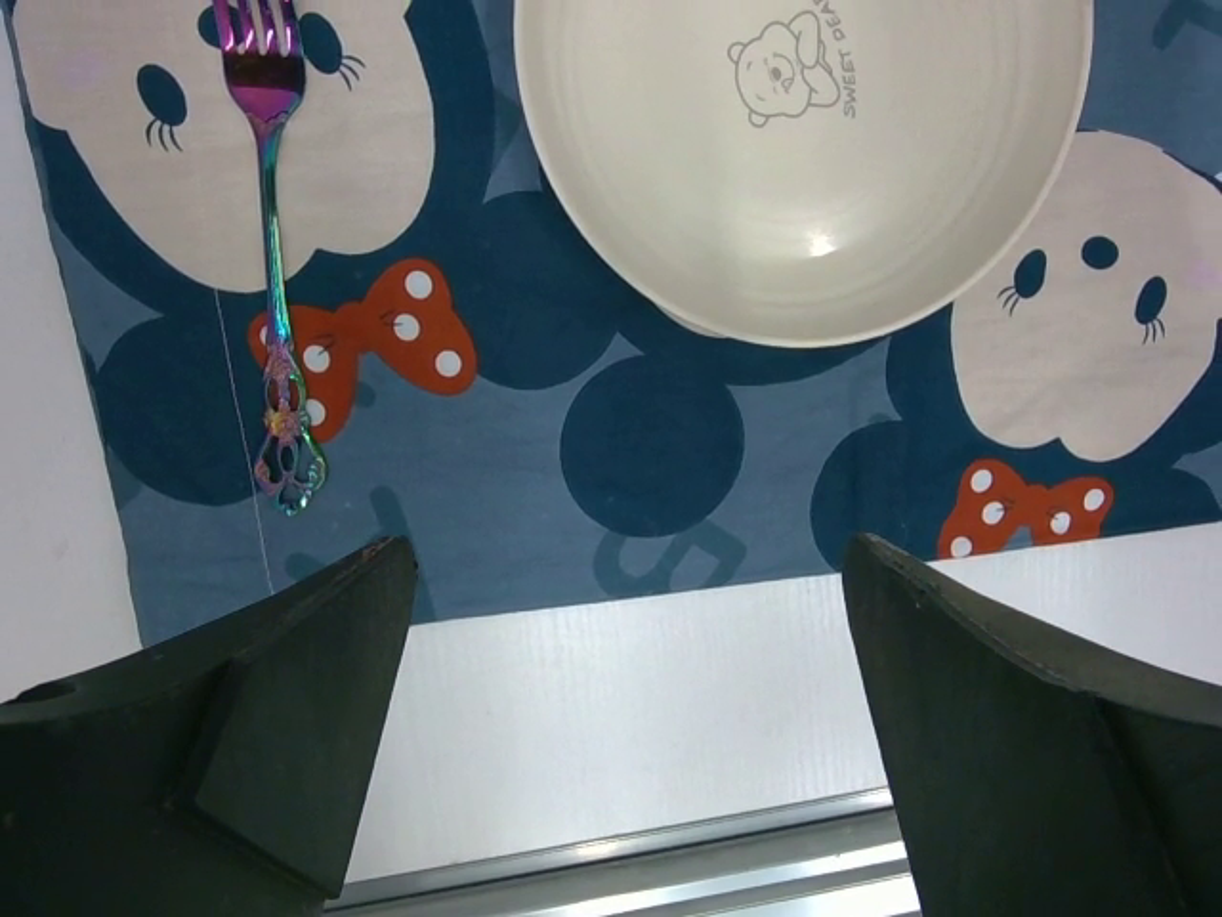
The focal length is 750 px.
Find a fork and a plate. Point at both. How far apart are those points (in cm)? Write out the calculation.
Fork: pixel (260, 52), depth ≈ 24.9 cm
Plate: pixel (799, 172), depth ≈ 27.7 cm
Offset across the image ≈ 19.1 cm
Depth offset = 27.7 − 24.9 = 2.8 cm
Total distance = √(offset across the image² + depth offset²) = √(19.1² + 2.8²) = 19.3 cm
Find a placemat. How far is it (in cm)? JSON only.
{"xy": [566, 447], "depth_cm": 28.9}
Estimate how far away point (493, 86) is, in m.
0.26
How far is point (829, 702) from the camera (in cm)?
32.7
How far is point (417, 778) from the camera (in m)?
0.31
